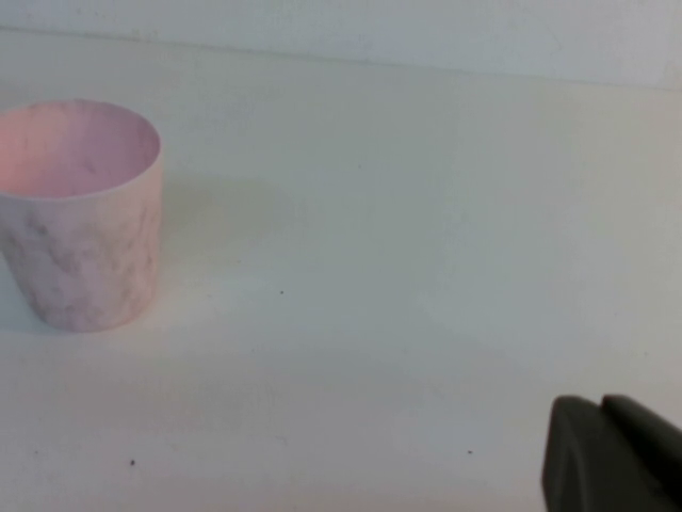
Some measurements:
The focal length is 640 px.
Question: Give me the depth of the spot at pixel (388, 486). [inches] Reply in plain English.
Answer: The spot at pixel (388, 486) lies at roughly 10.3 inches from the camera.

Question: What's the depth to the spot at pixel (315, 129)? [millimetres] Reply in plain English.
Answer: Relative to the camera, the spot at pixel (315, 129) sits at a depth of 475 millimetres.

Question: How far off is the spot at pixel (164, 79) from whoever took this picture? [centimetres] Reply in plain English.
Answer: From the lens, the spot at pixel (164, 79) is about 50.8 centimetres away.

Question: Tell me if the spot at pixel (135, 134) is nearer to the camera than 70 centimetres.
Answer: Yes.

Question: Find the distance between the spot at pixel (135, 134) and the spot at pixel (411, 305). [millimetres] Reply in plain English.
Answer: The actual distance between the spot at pixel (135, 134) and the spot at pixel (411, 305) is close to 163 millimetres.

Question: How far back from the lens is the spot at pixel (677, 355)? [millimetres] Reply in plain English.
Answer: Looking through the camera, the spot at pixel (677, 355) is about 337 millimetres away.

